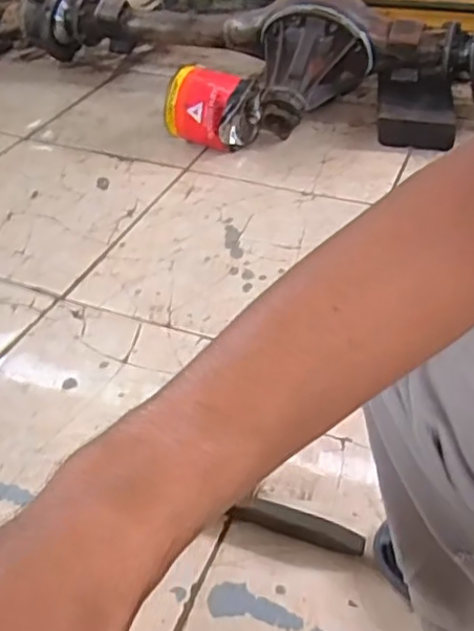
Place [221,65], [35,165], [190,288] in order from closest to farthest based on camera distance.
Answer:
[190,288], [35,165], [221,65]

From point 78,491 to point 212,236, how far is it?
3.089 ft

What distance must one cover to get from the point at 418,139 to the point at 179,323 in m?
0.673

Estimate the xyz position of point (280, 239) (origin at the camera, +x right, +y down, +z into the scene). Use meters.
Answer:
(0.075, -0.132, 1.127)

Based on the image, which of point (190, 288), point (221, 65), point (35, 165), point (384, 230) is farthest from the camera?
point (221, 65)

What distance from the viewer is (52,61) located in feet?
5.802

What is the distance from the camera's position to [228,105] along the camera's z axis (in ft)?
4.242

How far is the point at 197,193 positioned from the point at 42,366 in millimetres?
476

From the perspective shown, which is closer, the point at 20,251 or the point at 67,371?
the point at 67,371

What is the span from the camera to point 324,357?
0.261 metres

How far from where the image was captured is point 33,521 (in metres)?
0.241

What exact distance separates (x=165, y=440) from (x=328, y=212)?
964 mm

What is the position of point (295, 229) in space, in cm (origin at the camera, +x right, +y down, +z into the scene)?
(10.1, -15.2, 114.2)

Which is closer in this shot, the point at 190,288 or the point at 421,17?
the point at 190,288

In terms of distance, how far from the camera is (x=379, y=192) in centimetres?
123.2

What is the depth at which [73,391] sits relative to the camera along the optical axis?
2.950 ft

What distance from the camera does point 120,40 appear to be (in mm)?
1621

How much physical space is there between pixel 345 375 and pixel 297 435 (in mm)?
29

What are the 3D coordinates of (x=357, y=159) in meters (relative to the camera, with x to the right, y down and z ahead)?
(0.246, -0.319, 1.324)

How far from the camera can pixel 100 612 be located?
225 millimetres

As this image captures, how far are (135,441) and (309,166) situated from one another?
3.759 feet

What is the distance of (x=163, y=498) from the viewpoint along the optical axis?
239mm

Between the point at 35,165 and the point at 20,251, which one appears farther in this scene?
the point at 35,165
